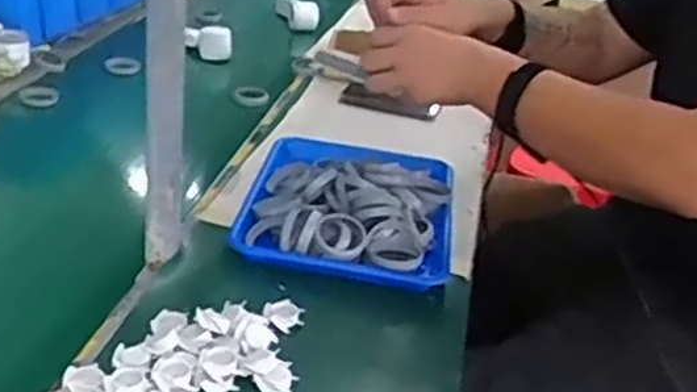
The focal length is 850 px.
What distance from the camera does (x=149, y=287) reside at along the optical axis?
871 millimetres

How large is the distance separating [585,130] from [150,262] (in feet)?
1.517

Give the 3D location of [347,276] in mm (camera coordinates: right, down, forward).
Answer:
(-2, 88, 920)

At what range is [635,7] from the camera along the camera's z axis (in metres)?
1.074

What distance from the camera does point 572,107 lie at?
85.7 centimetres

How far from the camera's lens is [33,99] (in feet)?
4.272

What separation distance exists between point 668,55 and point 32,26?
3.332 ft

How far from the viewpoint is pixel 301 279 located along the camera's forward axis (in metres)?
0.917

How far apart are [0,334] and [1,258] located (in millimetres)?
117

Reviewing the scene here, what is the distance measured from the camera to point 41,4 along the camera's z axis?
57.87 inches

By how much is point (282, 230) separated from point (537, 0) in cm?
191.1

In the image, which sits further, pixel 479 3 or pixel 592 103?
pixel 479 3

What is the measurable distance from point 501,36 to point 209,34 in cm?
67.0

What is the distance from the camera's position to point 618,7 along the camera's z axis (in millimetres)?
1115

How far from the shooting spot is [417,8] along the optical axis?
957 millimetres

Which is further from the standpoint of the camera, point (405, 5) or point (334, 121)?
point (334, 121)

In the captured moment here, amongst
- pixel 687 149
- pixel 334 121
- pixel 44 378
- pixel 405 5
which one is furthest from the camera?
pixel 334 121

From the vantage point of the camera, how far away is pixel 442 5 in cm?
96.3

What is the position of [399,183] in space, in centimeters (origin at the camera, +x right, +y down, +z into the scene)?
(5.8, -1.4, 101.4)

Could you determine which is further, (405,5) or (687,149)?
(405,5)

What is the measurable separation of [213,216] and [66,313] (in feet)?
1.341

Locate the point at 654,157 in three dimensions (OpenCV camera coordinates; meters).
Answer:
(0.287, -0.035, 0.841)

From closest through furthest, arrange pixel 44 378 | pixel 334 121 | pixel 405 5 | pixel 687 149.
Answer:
pixel 687 149 → pixel 405 5 → pixel 44 378 → pixel 334 121
